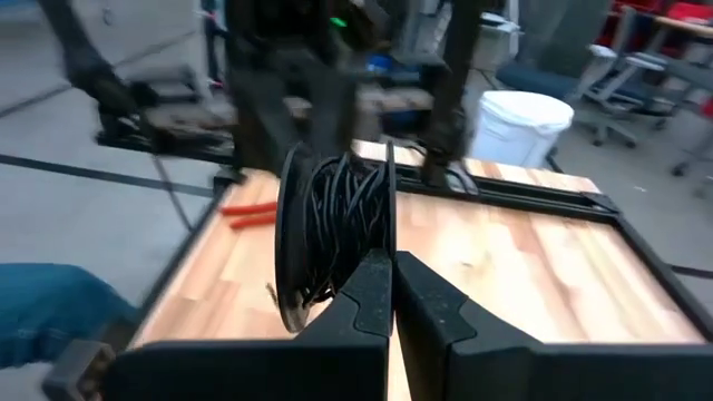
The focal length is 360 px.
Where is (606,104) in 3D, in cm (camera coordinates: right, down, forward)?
(218.6, -86.6, 314.3)

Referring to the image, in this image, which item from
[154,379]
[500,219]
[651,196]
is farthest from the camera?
[651,196]

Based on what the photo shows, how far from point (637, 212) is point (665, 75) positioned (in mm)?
1654

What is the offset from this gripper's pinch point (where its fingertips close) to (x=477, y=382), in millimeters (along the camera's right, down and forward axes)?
(6, 7, -59)

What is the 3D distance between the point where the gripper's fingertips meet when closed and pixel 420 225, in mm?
515

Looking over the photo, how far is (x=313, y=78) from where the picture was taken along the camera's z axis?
0.191 m

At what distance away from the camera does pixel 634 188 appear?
2.583 metres

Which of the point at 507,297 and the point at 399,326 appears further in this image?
the point at 507,297

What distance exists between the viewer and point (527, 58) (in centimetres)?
281.9

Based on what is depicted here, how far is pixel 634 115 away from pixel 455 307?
4.861 metres

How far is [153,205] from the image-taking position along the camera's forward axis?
66.13 inches

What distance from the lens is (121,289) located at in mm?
1296

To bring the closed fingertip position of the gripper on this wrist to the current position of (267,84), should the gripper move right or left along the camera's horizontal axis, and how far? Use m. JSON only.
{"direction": "left", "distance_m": 0.057}

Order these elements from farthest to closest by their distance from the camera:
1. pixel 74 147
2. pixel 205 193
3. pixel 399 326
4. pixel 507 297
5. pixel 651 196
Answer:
1. pixel 651 196
2. pixel 74 147
3. pixel 205 193
4. pixel 507 297
5. pixel 399 326

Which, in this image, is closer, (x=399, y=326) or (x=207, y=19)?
(x=399, y=326)

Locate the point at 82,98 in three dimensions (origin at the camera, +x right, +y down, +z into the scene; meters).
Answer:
(-1.877, -0.709, 2.433)

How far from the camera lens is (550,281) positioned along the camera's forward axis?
0.548 metres

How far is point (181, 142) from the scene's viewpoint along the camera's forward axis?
0.212 meters

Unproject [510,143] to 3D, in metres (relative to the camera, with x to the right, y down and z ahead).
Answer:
(0.737, -0.287, 1.737)

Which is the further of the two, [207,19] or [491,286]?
[207,19]

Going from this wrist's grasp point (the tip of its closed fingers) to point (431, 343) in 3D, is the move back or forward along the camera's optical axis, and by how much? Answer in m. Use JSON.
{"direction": "back", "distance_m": 0.042}

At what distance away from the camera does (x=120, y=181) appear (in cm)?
178.7

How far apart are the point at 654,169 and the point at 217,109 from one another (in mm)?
3686

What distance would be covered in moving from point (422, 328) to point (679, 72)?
13.418 feet

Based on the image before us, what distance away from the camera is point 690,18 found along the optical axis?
10.317ft

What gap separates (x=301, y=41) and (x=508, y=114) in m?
1.672

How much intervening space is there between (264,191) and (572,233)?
561mm
